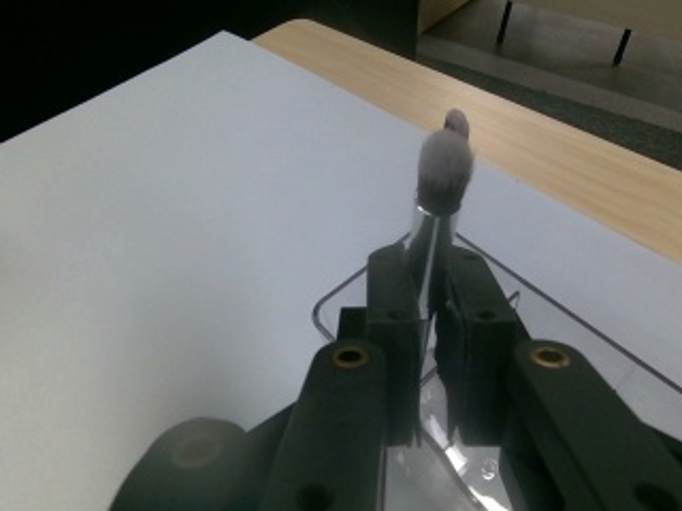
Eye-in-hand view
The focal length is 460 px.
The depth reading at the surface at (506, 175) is 0.319 metres.
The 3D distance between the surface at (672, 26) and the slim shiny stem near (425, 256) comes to 1.374 metres.
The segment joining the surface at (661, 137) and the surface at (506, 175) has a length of 1.195 metres.
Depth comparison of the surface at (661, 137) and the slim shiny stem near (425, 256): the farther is the surface at (661, 137).
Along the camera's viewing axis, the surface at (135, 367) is 0.275 metres out.
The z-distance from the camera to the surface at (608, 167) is 0.334 metres.
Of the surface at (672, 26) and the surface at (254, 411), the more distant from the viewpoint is the surface at (672, 26).
